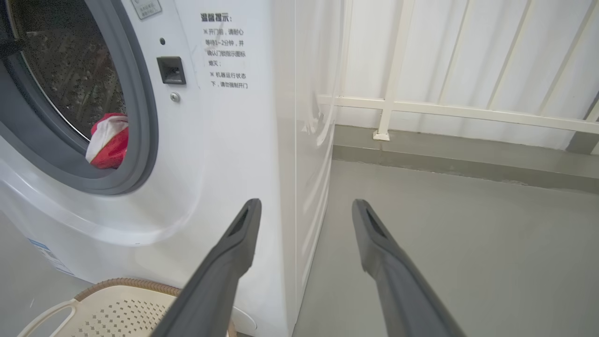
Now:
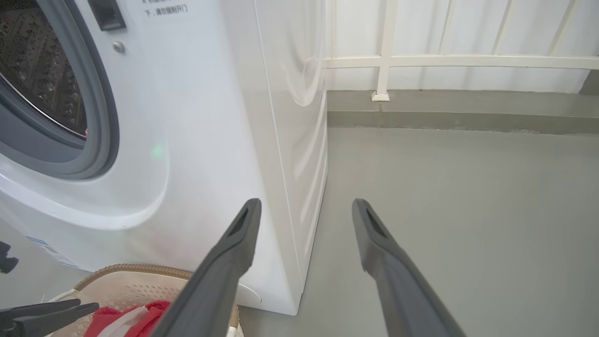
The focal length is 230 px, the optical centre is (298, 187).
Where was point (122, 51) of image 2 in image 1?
[178, 101]
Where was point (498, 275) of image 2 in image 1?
[483, 321]
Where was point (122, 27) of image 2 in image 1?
[183, 83]
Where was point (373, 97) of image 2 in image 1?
[375, 136]
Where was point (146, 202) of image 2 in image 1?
[164, 223]
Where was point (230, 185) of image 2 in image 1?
hidden
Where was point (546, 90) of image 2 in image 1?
[535, 144]
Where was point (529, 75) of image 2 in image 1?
[520, 130]
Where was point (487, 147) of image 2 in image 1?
[478, 194]
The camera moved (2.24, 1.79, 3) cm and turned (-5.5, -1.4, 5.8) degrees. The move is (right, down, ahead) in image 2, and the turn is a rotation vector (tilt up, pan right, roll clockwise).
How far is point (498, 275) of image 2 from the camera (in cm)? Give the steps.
In image 1: (483, 321)
Lens distortion: too large to triangulate
Depth: about 45.2 cm
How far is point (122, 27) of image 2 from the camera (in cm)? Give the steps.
In image 1: (183, 83)
Lens distortion: too large to triangulate
Depth: about 15.8 cm
